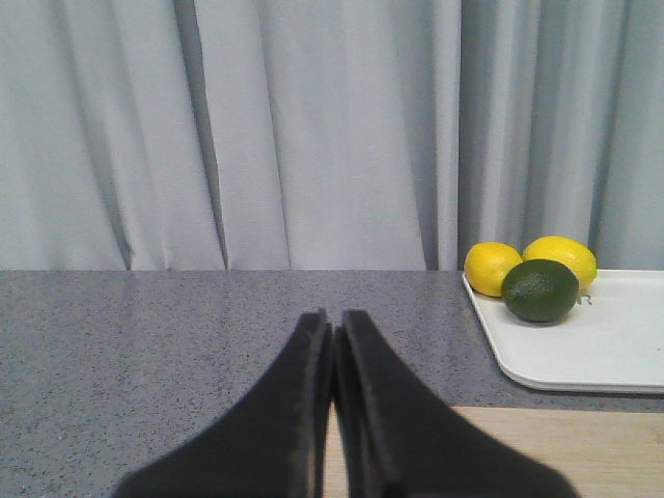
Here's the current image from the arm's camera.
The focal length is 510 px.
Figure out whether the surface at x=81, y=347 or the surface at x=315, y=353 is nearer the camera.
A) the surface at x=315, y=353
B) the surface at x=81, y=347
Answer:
A
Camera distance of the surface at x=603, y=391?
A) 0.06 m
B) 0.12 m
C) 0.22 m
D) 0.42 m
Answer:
D
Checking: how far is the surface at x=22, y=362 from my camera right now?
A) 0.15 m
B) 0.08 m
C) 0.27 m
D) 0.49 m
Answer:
D
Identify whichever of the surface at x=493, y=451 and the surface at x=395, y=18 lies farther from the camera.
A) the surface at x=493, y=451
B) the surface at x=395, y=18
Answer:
B
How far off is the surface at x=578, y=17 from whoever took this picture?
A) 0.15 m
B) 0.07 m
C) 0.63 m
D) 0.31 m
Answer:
C
